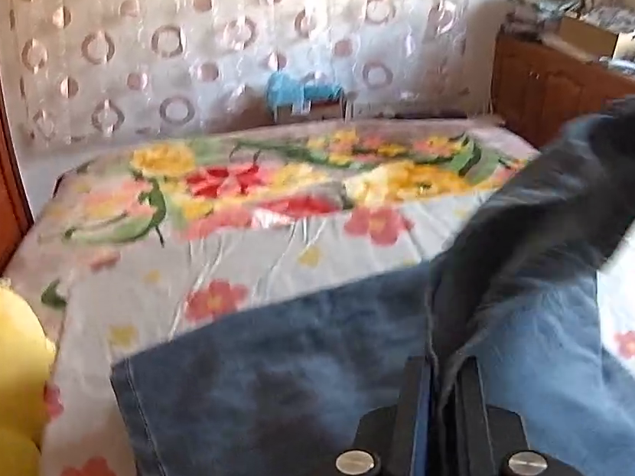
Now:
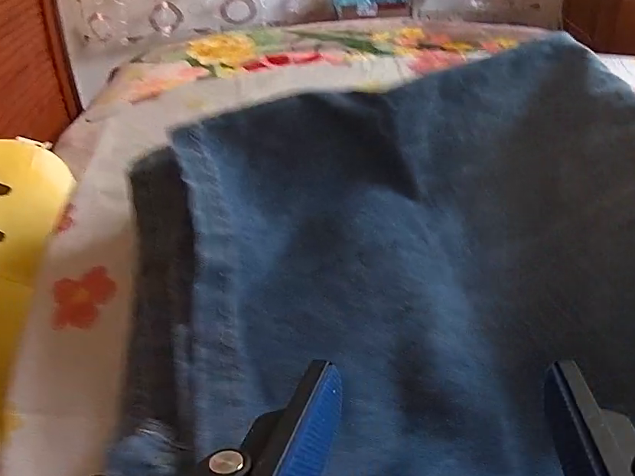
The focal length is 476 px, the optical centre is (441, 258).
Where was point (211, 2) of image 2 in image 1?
[151, 102]
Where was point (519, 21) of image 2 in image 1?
[450, 109]
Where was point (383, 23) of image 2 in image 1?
[318, 128]
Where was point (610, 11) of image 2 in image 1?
[537, 92]
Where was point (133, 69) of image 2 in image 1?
[80, 181]
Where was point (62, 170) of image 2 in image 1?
[28, 315]
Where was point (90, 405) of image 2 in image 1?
out of view
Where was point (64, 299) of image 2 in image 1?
out of view
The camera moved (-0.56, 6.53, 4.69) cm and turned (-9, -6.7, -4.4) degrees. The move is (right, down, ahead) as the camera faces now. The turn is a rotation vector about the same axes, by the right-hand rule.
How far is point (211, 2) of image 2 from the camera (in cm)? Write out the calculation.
In image 1: (151, 102)
Lens distortion: too large to triangulate
Depth by eye ≈ 156.7 cm
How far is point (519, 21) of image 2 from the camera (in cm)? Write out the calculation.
In image 1: (450, 109)
Lens distortion: too large to triangulate
Depth by eye ≈ 201.1 cm
